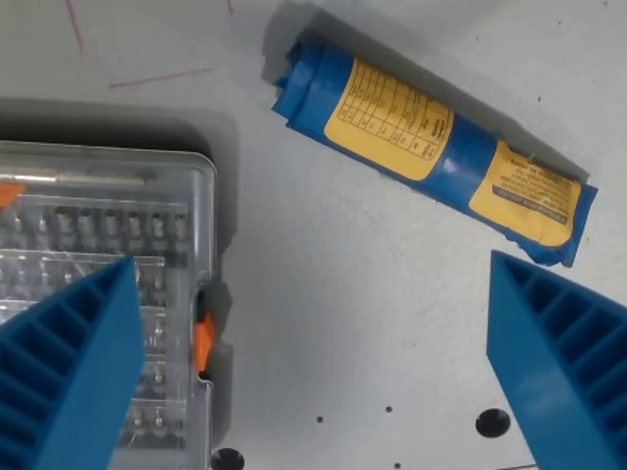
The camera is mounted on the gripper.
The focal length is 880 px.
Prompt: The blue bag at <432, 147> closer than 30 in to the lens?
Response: Yep

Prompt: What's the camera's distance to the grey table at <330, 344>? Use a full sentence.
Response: From the lens, the grey table at <330, 344> is about 43.4 cm away.

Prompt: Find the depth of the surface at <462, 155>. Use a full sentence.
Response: The estimated depth of the surface at <462, 155> from the camera is 37.0 cm.

